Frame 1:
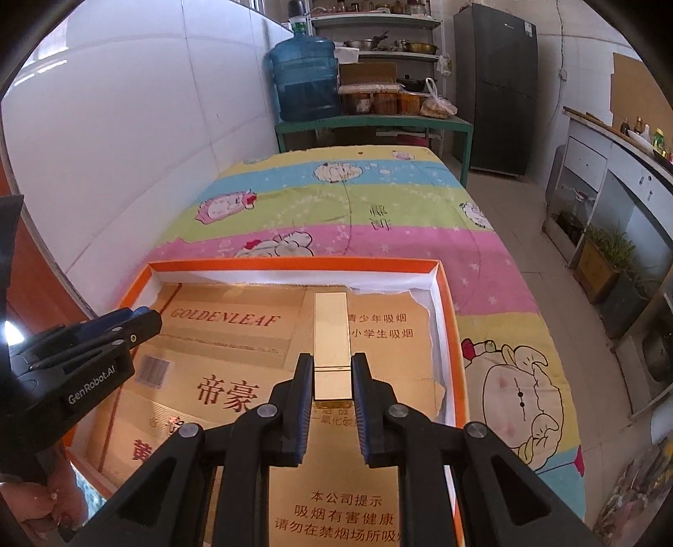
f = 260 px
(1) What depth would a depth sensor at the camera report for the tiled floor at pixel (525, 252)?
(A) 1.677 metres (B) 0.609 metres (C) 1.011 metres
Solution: C
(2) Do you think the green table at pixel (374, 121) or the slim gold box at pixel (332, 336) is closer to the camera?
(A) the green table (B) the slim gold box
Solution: B
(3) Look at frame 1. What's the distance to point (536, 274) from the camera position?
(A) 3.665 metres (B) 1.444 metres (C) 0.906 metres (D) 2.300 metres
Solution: C
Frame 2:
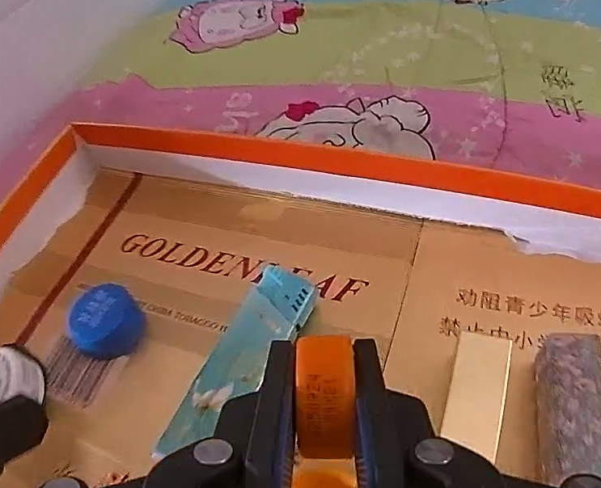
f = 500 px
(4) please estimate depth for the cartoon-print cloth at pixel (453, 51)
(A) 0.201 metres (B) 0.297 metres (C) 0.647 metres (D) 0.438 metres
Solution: B
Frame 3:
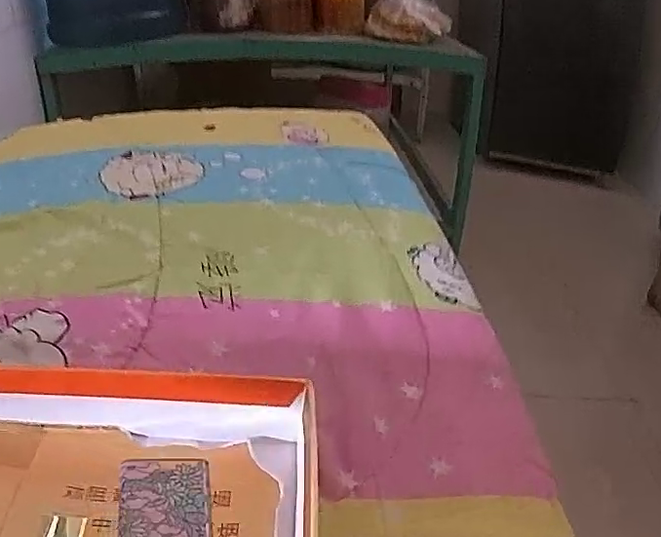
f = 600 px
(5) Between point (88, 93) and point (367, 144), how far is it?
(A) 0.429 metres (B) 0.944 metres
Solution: B
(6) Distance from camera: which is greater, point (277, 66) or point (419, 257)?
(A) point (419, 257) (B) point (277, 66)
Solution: B
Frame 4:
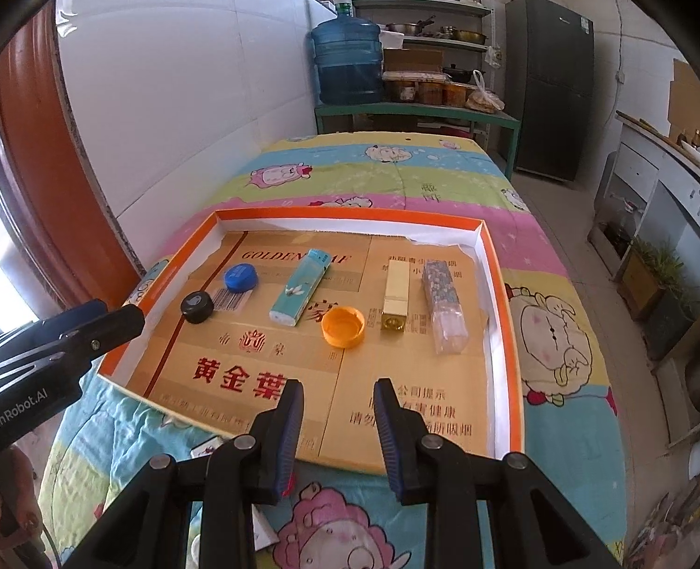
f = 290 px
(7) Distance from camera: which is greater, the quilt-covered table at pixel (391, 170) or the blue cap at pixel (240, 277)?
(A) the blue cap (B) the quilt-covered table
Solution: B
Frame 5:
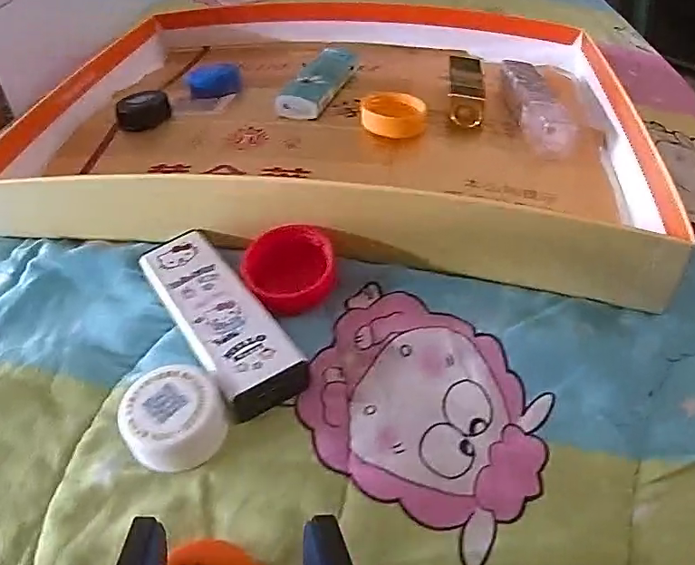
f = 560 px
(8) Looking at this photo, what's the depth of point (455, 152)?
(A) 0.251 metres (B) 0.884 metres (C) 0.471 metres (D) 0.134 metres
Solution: A
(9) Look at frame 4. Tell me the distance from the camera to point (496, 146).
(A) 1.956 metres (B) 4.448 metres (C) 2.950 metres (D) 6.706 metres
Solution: A
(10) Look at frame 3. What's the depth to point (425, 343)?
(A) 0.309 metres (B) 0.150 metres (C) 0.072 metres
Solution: A
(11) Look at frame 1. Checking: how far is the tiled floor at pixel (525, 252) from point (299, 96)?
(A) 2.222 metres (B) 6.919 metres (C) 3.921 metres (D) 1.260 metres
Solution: D
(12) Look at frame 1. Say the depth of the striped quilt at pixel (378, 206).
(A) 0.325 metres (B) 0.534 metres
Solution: A
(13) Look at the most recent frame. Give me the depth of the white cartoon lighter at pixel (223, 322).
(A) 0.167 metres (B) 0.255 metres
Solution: A
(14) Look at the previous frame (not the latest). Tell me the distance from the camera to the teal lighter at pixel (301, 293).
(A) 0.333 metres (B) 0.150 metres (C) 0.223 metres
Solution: C
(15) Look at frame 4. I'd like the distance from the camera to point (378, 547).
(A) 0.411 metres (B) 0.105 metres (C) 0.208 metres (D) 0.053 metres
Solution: B
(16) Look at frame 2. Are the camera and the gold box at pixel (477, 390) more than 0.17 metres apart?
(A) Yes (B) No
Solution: B
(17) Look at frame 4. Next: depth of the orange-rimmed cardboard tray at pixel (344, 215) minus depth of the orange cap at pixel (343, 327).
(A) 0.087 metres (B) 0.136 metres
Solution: A
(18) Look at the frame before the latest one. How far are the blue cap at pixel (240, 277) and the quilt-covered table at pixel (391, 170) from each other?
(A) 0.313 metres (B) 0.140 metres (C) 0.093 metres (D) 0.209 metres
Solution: A
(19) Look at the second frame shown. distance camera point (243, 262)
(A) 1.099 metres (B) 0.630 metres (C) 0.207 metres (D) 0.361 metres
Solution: C
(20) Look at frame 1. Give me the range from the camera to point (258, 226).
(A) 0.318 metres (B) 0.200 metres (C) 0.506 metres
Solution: A
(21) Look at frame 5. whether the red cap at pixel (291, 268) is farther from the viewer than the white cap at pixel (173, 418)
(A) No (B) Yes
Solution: B
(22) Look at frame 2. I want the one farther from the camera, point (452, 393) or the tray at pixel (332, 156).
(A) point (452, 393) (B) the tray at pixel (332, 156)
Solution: B
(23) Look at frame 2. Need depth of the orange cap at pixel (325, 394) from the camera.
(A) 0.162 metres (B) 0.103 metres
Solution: B
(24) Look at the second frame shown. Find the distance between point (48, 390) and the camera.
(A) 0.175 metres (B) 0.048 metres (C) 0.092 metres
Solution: A
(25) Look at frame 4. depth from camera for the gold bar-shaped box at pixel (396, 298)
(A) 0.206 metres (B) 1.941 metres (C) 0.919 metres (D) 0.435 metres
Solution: A
